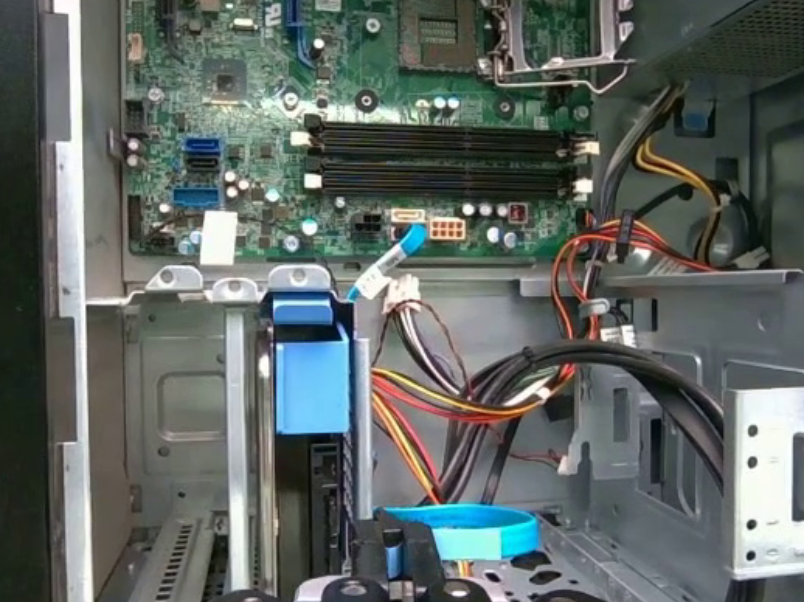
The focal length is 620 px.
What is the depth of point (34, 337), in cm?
14.9
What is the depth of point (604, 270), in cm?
32.7
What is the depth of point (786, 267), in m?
0.340
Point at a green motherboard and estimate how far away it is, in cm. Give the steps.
Location: (270, 34)
Endpoints: (126, 93), (589, 93)
Span in pixels = 589 - 126 = 463 px
True span ≈ 24.4 cm
Distance from the camera = focal length · true span / span in pixels = 620 · 24.4 / 463 = 32.7 cm
